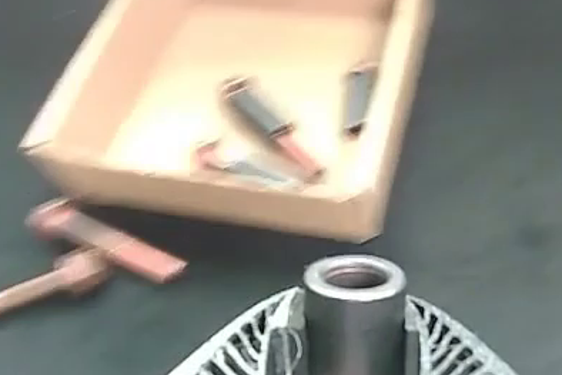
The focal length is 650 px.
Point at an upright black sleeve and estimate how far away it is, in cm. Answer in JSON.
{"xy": [351, 344], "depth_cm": 11.8}
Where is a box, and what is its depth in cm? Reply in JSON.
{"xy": [244, 86], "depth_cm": 34.3}
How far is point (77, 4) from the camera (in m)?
0.410
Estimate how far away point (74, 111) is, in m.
0.312
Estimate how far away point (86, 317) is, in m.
0.302
